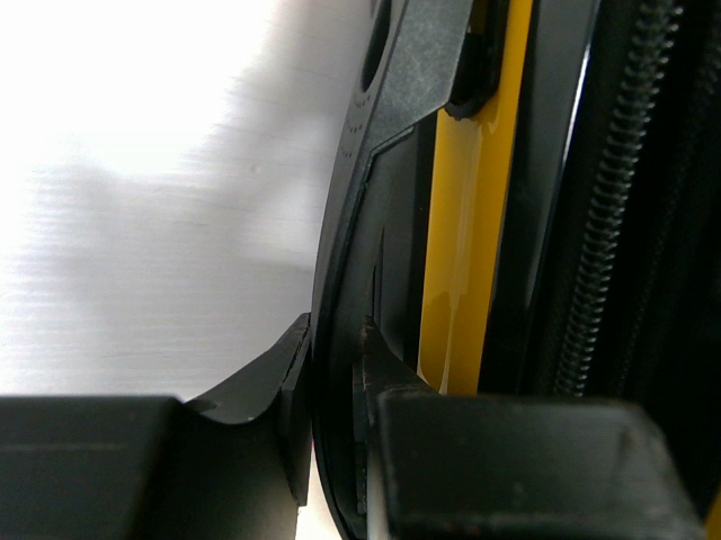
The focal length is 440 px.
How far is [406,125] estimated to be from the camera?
0.298 feet

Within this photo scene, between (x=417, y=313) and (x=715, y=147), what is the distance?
0.08m

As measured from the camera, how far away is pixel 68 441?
32mm

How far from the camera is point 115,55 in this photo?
0.422 ft

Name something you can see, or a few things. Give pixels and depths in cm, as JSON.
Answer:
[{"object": "luggage", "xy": [468, 259], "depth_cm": 11.1}, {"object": "zipper", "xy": [614, 225], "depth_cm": 8.9}]

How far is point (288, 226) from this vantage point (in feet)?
0.57

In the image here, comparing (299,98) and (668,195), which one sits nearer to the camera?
(668,195)

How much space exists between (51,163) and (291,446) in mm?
114

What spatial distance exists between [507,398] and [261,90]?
143mm

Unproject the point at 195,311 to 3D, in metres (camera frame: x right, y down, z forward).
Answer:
(-0.061, 0.014, 0.172)

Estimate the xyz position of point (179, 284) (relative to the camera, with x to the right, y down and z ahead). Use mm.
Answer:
(-65, 4, 165)

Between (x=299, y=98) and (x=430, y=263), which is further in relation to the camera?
(x=299, y=98)

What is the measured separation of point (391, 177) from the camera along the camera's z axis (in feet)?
0.31

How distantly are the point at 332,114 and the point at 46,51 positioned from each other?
0.09 meters

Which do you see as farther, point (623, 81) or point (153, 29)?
point (153, 29)

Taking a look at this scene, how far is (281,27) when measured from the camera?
0.472 ft

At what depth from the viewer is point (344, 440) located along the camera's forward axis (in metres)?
0.11

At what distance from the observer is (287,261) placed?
180 mm
